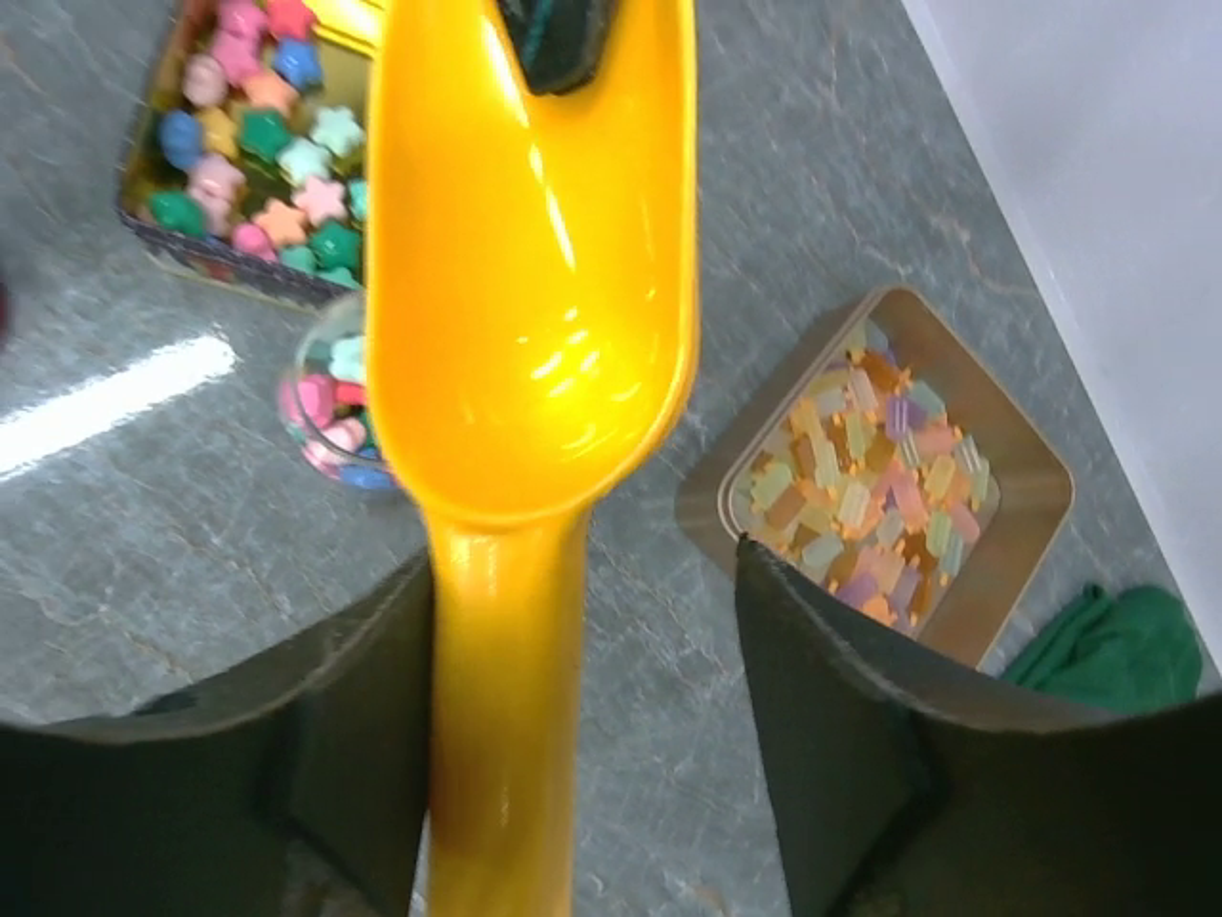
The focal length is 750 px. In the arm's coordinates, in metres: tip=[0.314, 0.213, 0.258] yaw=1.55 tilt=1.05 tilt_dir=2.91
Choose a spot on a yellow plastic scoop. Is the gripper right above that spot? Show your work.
Yellow plastic scoop: pixel (537, 323)
Where the gripper would land: (432, 569)
Gap right in the image: about -0.018 m (as if seen from straight overhead; perspective puts the point's pixel right of the landing spot)
Gap up in the image: about 0.043 m
Image right, in the arm's axes = (cos(yaw), sin(yaw)) = (cos(1.55), sin(1.55)) = (0.021, 1.000)
Image up, in the arm's axes = (-sin(yaw), cos(yaw)) = (-1.000, 0.021)
Move = gap right * image right + gap up * image up = -0.018 * (0.021, 1.000) + 0.043 * (-1.000, 0.021) = (-0.043, -0.017) m
Goal = tip + move = (0.314, 0.213) + (-0.043, -0.017) = (0.271, 0.196) m
Length of the move = sqrt((-0.043)^2 + (-0.017)^2) = 0.046 m
Lined up (within 0.02 m)? 0.046 >= 0.02, so no
